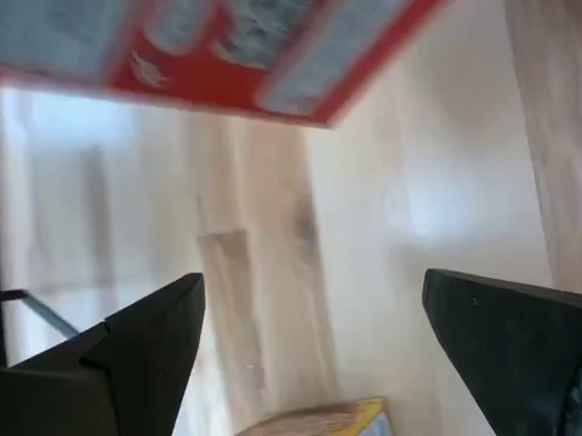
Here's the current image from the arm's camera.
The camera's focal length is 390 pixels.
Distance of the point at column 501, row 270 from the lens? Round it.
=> 0.14 meters or so.
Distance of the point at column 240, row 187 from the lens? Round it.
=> 0.21 meters or so.
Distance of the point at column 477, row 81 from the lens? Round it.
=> 0.14 meters or so.
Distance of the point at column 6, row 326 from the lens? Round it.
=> 0.40 meters or so.
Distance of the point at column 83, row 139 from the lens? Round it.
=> 0.30 meters or so.
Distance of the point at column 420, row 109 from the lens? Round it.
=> 0.15 meters or so.
